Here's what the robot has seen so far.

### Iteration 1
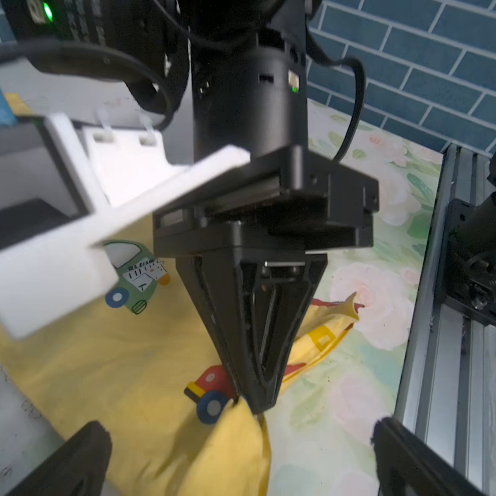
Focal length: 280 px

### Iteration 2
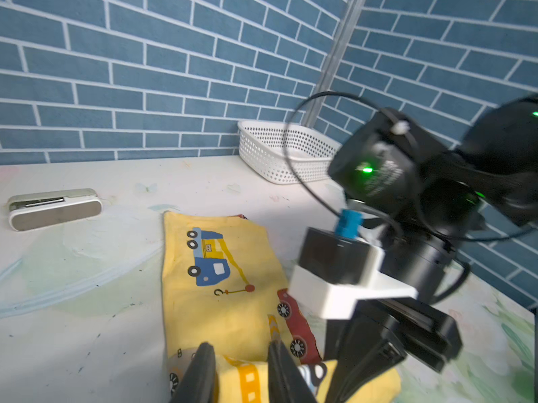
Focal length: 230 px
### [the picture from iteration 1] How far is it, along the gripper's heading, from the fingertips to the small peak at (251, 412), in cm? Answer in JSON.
{"answer_cm": 2.7}

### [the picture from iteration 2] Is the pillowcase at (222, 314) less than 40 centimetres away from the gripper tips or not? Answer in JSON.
{"answer": true}

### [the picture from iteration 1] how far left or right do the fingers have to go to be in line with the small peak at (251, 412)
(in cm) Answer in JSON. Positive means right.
{"right_cm": 0.6}

